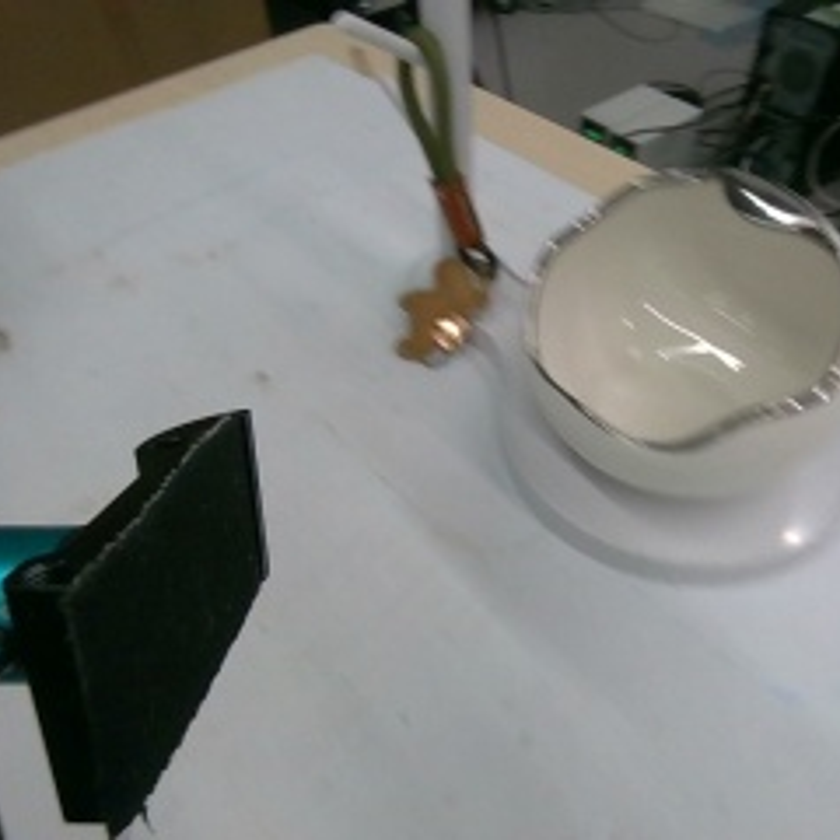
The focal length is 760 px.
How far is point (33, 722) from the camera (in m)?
0.273
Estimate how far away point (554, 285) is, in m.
0.309
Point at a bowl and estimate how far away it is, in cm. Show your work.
Position in the image: (698, 323)
Edges: (694, 173), (694, 495)
Apparent span = 495 - 173 = 322 px
Physical span ≈ 13.3 cm
Distance from the camera = focal length * physical span / apparent span = 760 * 13.3 / 322 = 31.4 cm
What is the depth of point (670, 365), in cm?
32.8
